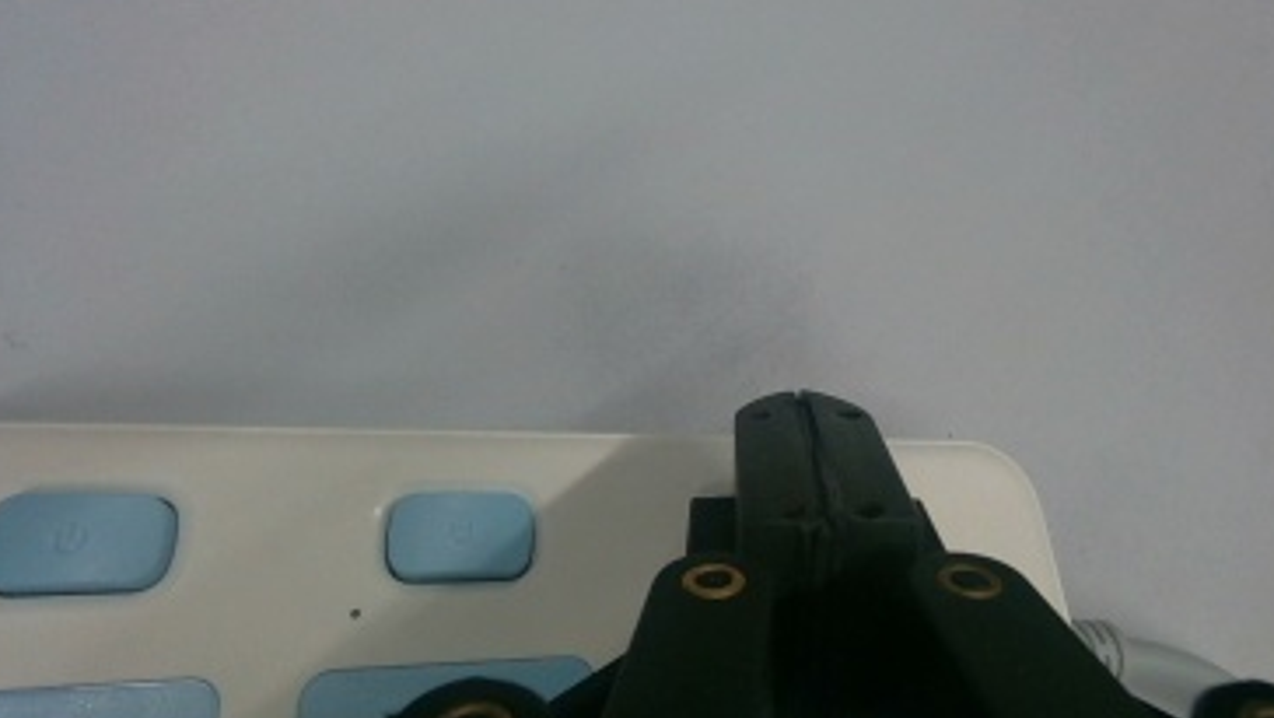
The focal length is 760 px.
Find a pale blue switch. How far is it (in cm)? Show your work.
Location: (460, 534)
Endpoints: (386, 537), (533, 537)
Apparent size = 533 − 386 = 147 px
True size ≈ 1.8 cm
Depth = focal length × true size / apparent size = 760 × 1.8 / 147 = 9.3 cm
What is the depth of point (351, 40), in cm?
16.5
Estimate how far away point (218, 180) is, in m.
0.14
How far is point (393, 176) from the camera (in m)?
0.15
